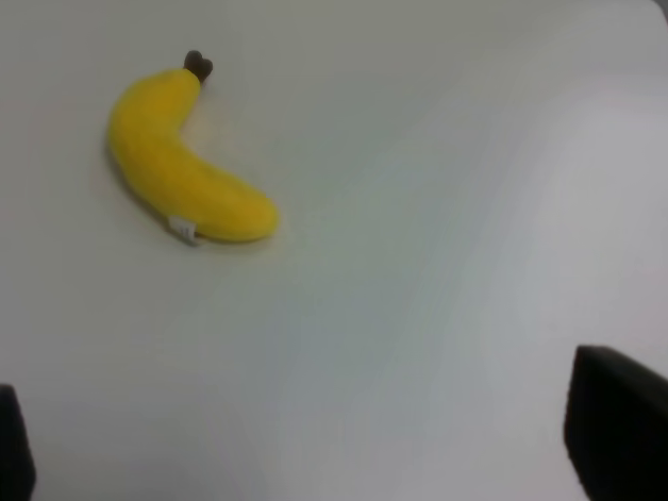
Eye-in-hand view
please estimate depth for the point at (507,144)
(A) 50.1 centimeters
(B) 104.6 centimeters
(A) 50.1 centimeters
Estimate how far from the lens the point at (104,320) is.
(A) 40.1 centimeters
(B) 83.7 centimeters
(A) 40.1 centimeters
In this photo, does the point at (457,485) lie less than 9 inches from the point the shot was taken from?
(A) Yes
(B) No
(B) No
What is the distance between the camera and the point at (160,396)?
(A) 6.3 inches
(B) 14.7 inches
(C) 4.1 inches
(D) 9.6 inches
(B) 14.7 inches
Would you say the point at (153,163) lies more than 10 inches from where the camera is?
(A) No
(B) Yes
(B) Yes
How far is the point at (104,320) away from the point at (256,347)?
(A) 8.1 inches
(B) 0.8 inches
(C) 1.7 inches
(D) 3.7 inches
(D) 3.7 inches
